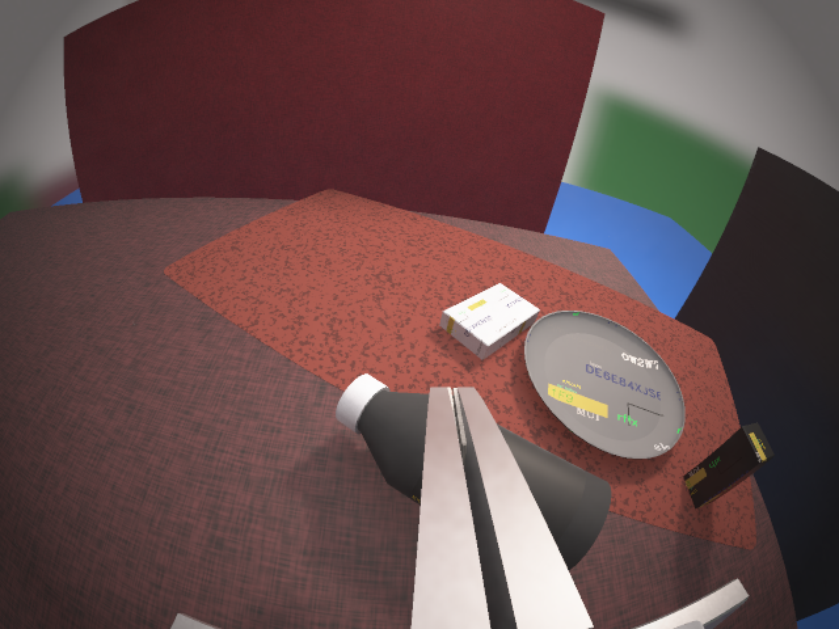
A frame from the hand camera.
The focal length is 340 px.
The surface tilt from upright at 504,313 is 90 degrees.
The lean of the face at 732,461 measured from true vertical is 0 degrees.
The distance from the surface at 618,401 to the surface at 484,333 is 12.2cm.
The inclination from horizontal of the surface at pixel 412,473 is 60 degrees.
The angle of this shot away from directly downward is 51 degrees.
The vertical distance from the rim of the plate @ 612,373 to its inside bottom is 1.0cm.
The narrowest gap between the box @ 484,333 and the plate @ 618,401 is 0.5cm.
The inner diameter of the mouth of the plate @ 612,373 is 15.4cm.
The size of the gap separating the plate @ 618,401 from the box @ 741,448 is 2.5cm.
